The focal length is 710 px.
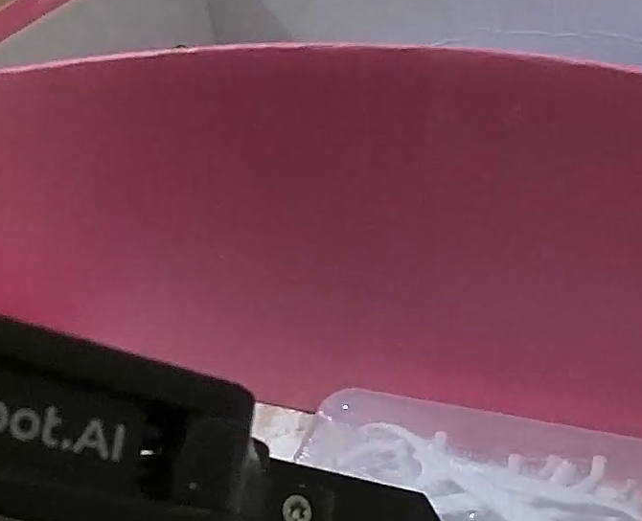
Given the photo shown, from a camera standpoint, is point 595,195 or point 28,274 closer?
point 595,195

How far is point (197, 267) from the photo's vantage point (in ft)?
0.605

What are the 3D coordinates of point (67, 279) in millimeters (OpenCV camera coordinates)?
(-79, 2, 215)

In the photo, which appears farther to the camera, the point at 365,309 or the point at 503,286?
the point at 365,309

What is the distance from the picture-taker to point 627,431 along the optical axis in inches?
6.00

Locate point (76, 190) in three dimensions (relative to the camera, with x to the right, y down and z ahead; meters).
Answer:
(-0.066, -0.021, 0.185)

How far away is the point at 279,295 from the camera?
177 mm

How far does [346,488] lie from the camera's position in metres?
0.099

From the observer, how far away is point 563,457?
14.5 centimetres

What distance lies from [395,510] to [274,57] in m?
0.087

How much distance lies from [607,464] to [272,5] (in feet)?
0.973

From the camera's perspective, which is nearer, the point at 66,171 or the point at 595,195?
the point at 595,195

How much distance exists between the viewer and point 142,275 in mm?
197

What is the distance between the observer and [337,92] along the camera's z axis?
13.5 cm

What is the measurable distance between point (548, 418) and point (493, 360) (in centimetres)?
2.1

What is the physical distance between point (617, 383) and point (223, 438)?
0.102m

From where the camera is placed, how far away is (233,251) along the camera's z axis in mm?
175

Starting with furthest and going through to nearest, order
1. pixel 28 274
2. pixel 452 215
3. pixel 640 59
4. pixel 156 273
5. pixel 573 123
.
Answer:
pixel 640 59 → pixel 28 274 → pixel 156 273 → pixel 452 215 → pixel 573 123

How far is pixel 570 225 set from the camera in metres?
0.129

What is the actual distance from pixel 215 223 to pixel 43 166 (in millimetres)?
56

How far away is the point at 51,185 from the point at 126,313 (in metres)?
0.047

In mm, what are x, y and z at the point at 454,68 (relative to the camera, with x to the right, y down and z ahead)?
(22, -34, 122)

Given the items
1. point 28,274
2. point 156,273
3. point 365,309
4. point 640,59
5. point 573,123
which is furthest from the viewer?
point 640,59
